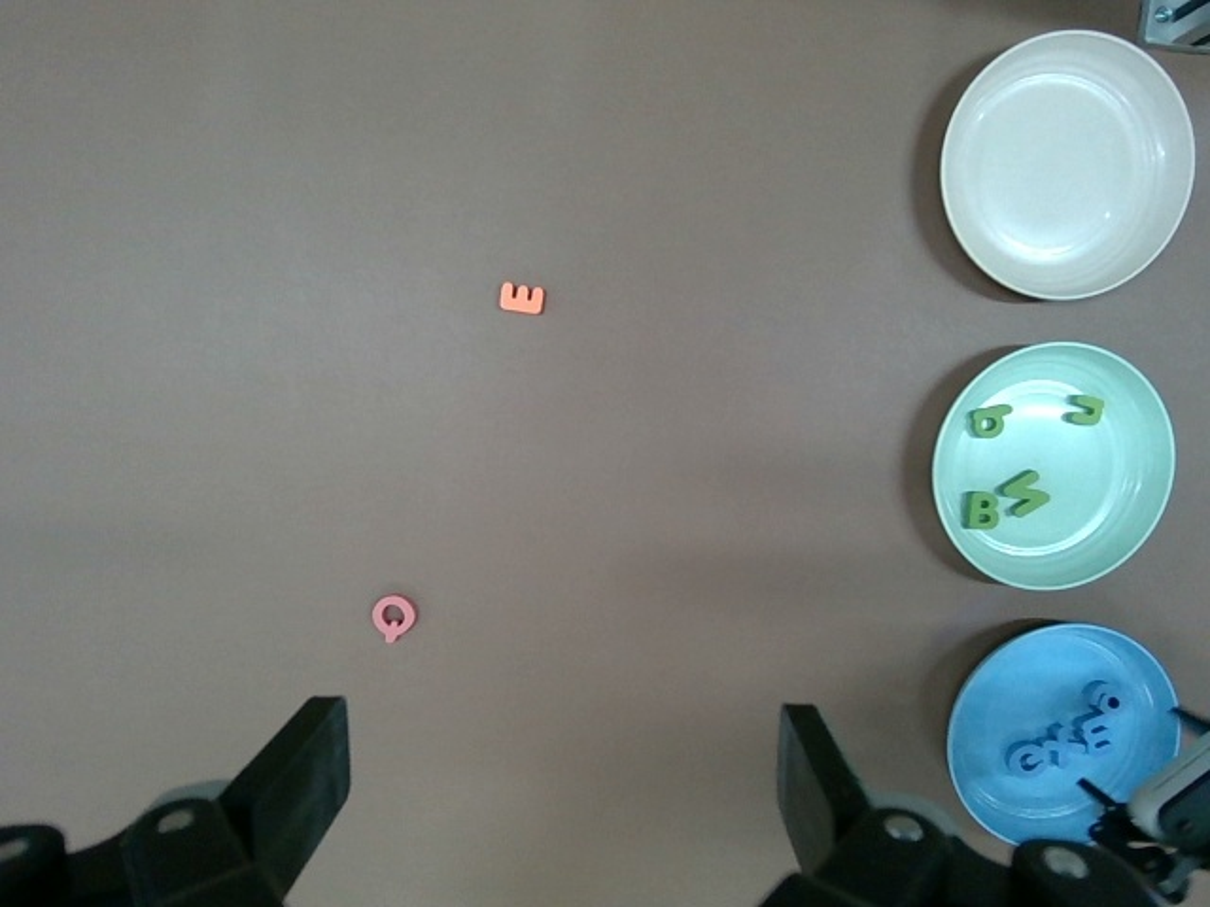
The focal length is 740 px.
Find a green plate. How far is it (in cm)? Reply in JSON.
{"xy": [1116, 473], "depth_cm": 59.6}
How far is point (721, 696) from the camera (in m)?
0.607
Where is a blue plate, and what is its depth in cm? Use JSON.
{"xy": [1002, 707], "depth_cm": 61.4}
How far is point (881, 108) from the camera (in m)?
0.562
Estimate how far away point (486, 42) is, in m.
0.543
